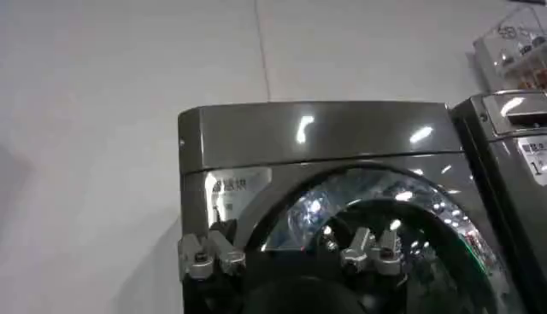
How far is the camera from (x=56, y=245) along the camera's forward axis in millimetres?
1033

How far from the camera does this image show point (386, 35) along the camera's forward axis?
192.3 centimetres

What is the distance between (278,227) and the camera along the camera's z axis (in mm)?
500

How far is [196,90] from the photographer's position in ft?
4.604

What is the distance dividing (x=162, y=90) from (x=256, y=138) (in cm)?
100.0

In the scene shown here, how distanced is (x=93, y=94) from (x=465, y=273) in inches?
58.63

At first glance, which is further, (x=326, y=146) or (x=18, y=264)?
(x=18, y=264)

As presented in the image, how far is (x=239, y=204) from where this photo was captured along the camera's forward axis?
0.496 metres

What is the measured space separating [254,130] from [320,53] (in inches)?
52.09

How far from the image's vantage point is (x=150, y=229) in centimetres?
113.5

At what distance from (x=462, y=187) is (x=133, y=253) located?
1114 millimetres

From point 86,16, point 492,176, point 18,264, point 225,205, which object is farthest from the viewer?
point 86,16

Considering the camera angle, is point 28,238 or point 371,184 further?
point 28,238

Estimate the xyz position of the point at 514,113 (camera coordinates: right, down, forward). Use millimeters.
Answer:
(628, -124, 730)

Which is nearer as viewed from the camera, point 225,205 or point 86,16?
point 225,205

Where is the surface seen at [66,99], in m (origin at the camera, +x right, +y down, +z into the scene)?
(-0.914, -0.270, 1.229)

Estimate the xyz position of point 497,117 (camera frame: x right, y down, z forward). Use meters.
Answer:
(0.576, -0.112, 0.723)

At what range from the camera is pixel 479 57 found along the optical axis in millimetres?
2052

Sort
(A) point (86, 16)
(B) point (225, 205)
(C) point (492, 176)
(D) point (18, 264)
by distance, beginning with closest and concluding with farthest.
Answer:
1. (B) point (225, 205)
2. (C) point (492, 176)
3. (D) point (18, 264)
4. (A) point (86, 16)

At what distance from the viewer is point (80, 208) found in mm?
1095

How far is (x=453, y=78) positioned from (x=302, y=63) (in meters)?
1.135

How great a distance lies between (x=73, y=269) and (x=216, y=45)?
3.986 feet

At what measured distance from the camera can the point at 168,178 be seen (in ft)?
4.012
